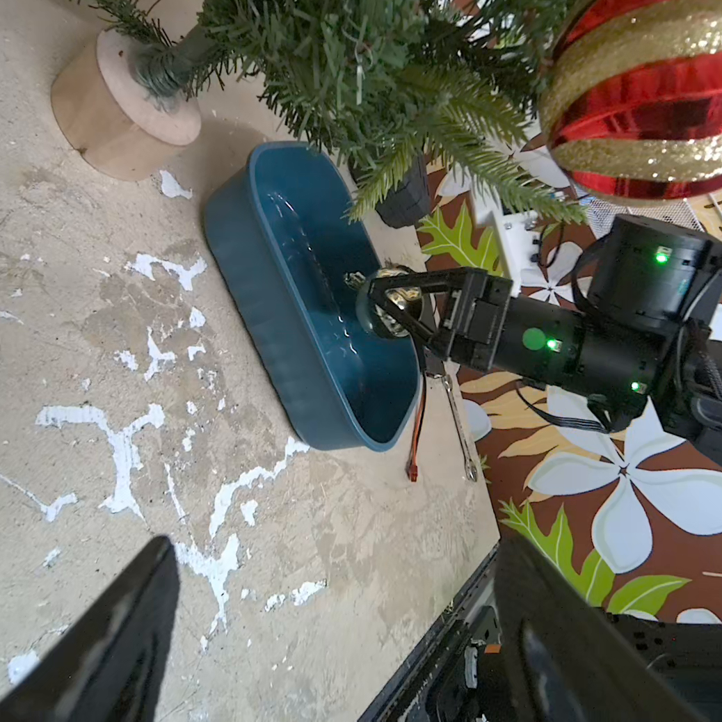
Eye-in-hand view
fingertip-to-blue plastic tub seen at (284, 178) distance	38.8 cm.
